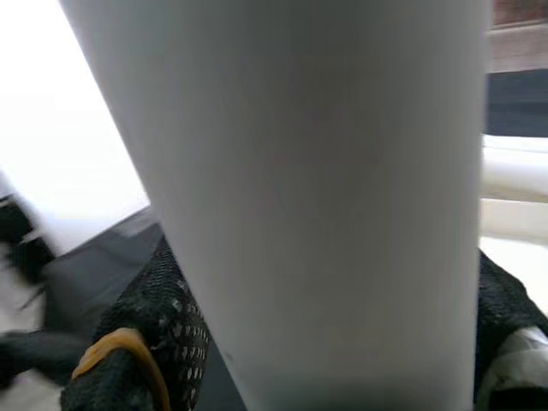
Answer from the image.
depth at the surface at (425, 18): 3.6 centimetres.
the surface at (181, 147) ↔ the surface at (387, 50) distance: 2.7 centimetres.
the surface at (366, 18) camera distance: 3.5 centimetres.
